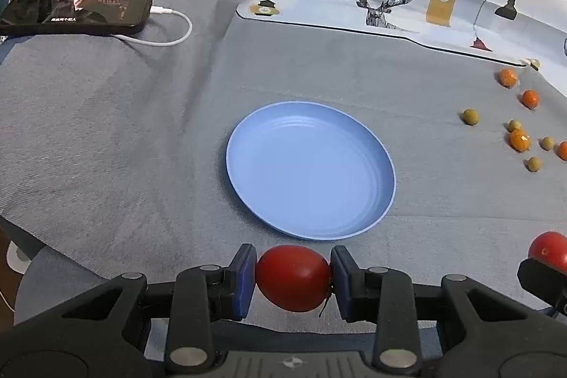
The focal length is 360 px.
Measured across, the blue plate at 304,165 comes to 20 cm.
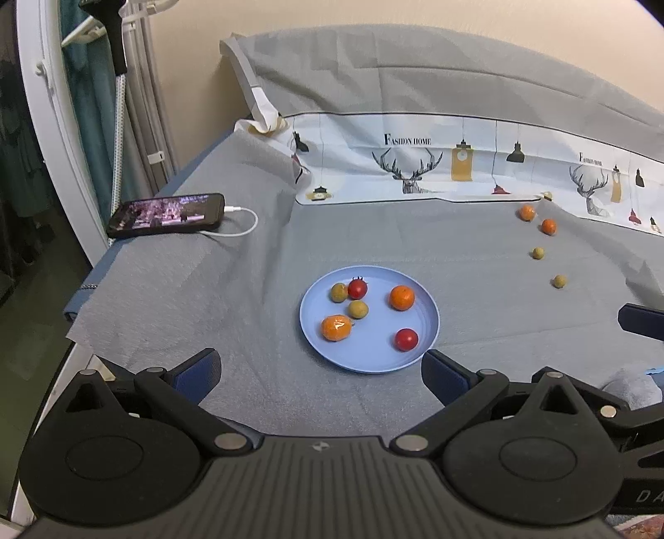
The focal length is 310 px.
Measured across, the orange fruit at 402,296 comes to 4 cm.
